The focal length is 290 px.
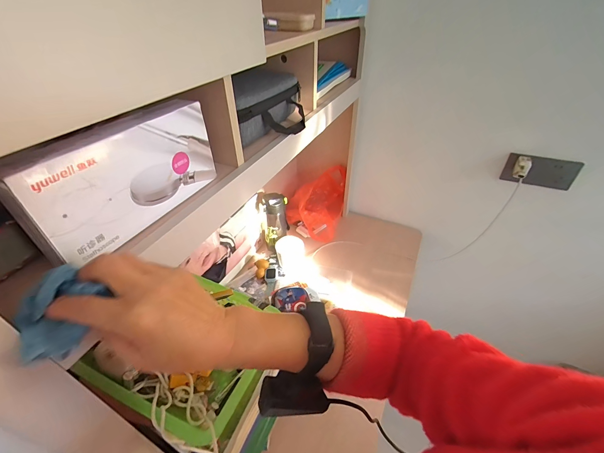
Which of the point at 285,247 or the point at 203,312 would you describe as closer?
the point at 203,312

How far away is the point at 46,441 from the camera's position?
0.26m

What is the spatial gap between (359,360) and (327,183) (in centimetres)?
87.2

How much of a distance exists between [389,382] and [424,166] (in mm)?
925

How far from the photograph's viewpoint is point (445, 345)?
293 millimetres

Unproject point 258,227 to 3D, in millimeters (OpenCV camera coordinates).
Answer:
(-149, 2, 975)

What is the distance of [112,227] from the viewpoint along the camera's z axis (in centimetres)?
28.6

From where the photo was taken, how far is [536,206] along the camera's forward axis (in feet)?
3.18

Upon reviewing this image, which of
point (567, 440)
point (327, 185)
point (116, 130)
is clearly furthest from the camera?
point (327, 185)

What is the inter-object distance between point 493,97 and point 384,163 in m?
0.61

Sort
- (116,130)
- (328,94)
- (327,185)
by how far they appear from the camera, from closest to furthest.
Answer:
(116,130) → (328,94) → (327,185)

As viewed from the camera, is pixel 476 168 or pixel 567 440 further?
pixel 476 168

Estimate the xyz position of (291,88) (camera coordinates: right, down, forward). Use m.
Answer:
(-0.020, -0.269, 0.558)

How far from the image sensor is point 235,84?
443 millimetres

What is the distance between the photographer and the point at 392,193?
4.176ft

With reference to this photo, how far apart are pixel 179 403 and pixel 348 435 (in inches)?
13.49

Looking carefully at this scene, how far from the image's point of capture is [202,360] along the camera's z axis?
23.3 cm

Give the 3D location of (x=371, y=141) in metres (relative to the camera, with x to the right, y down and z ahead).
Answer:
(0.297, -0.364, 1.228)

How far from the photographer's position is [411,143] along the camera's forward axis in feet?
3.51

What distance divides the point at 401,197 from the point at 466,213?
1.011ft

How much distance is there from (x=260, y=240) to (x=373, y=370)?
2.416 ft

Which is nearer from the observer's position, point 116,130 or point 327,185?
point 116,130

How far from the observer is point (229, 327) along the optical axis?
0.26 metres
